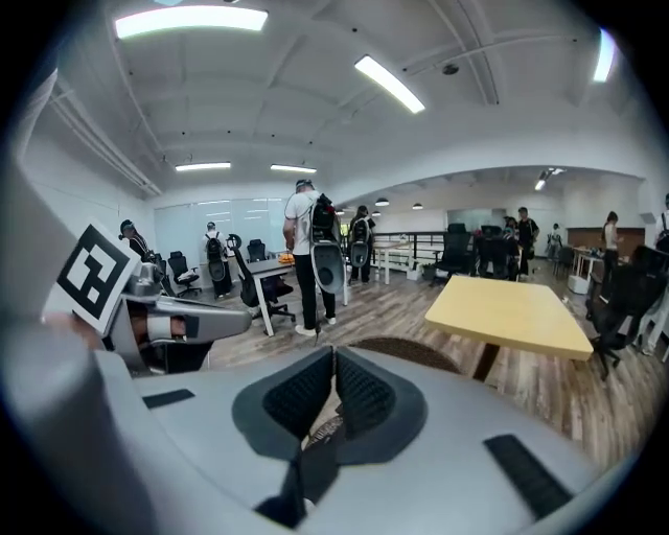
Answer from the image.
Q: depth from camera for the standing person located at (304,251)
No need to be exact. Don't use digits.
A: Five feet
